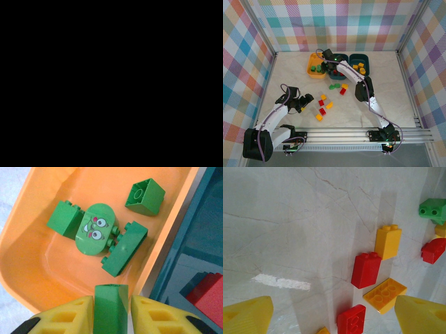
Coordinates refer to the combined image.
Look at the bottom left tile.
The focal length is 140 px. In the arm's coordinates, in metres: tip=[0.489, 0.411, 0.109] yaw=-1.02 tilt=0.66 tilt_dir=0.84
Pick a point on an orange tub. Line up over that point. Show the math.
Orange tub: at (21, 271)
Where the gripper would land: (111, 302)
Error right in the image: about -0.124 m
Error up in the image: about 0.023 m
Image right, in the arm's axes = (cos(yaw), sin(yaw)) = (cos(-1.02), sin(-1.02)) = (0.523, -0.852)
Image up, in the arm's axes = (-sin(yaw), cos(yaw)) = (0.852, 0.523)
Move = error right * image right + error up * image up = -0.124 * (0.523, -0.852) + 0.023 * (0.852, 0.523) = (-0.045, 0.118) m
Target = tip + move = (0.489, 0.411) + (-0.045, 0.118) = (0.444, 0.529) m
Distance to move = sqrt((-0.045)^2 + 0.118^2) = 0.126 m
Lined up before moving (within 0.02 m)? 0.126 >= 0.02, so no
